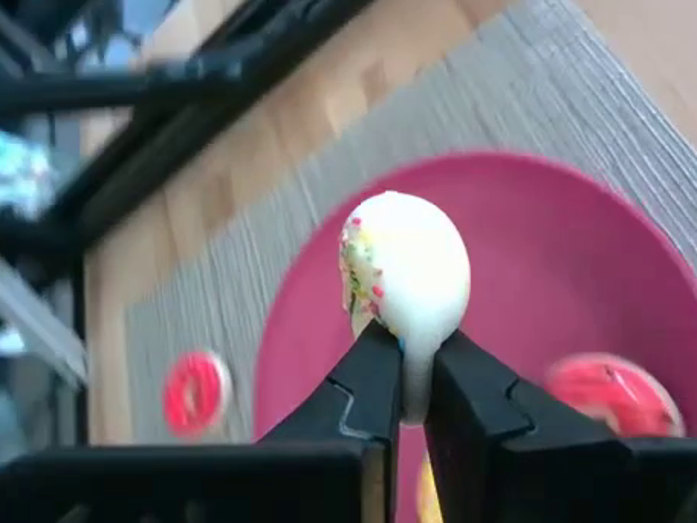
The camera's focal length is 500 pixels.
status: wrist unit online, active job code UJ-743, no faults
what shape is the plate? round
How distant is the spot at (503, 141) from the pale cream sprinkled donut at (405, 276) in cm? approximately 17.1 cm
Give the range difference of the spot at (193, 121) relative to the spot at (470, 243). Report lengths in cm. approximately 14.7 cm
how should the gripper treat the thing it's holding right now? keep a gentle but steady grip so it doesn't get squashed or slip out.
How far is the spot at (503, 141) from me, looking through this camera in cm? approximately 23.6 cm
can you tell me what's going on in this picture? a black gripper is holding a pale, sprinkled donut-like item over a pink plate on a grey placemat, with red-topped ones nearby.
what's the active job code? UJ-743
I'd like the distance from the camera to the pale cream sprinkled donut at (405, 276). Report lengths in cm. approximately 8.9 cm
